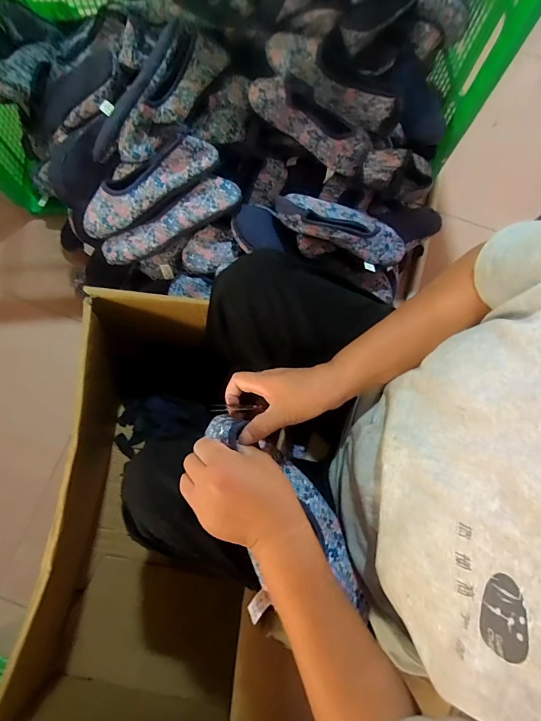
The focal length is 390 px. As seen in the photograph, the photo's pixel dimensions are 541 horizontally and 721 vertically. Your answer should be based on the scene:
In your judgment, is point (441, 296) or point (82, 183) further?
point (82, 183)

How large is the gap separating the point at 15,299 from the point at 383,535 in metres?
1.004

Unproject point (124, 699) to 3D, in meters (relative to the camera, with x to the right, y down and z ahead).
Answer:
(-0.278, 0.643, 0.734)

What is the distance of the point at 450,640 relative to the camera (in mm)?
260

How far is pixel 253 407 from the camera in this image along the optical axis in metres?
0.435

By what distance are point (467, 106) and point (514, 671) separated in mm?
942

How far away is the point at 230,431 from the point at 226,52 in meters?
0.675

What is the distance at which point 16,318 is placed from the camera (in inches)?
37.24

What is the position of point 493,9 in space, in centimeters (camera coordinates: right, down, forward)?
(38.8, -60.8, 67.2)

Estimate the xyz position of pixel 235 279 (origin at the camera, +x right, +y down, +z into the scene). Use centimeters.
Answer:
(-4.5, -10.6, 50.4)

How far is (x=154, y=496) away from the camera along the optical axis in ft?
1.453

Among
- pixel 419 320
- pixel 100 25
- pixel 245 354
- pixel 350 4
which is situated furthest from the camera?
pixel 100 25

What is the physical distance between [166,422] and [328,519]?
0.532 meters

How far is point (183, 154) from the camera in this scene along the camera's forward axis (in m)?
0.614

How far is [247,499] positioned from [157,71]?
28.26 inches

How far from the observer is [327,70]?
2.333ft

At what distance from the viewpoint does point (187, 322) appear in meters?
0.715

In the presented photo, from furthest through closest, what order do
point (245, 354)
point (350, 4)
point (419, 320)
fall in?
point (350, 4), point (245, 354), point (419, 320)

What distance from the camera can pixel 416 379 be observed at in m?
0.377

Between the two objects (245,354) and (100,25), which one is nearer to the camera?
(245,354)

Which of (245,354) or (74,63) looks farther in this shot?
(74,63)

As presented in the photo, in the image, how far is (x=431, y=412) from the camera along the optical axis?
13.10 inches

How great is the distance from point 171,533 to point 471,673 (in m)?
0.319
